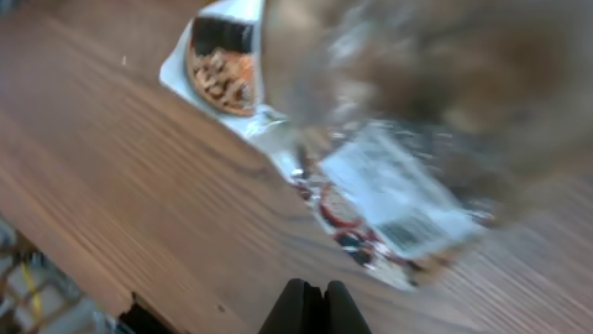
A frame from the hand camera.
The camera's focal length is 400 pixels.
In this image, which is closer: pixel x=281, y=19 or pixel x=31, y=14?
pixel x=281, y=19
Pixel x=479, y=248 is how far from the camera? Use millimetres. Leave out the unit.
165
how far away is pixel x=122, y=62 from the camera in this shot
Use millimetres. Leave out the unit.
234
